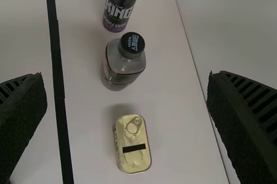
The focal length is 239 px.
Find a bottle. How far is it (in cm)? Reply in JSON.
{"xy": [124, 64], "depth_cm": 38.1}
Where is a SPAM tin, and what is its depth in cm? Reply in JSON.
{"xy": [133, 146], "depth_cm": 42.0}
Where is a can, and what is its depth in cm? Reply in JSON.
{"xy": [121, 0], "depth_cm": 44.2}
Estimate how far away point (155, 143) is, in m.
0.477
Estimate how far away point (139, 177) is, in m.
0.445
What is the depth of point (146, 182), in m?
0.445
